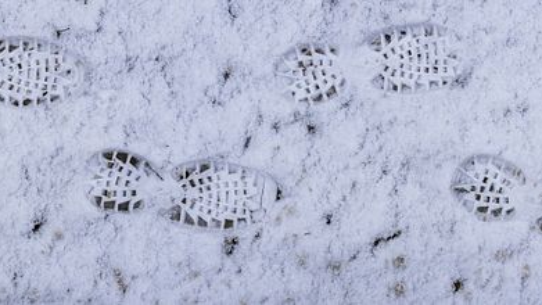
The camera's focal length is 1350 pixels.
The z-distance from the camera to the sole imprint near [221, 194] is 1.94 meters.
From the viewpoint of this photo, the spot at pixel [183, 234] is 1.94 meters away.
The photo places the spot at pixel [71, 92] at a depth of 1.92 meters.
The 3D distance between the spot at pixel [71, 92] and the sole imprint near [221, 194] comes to 0.26 meters.
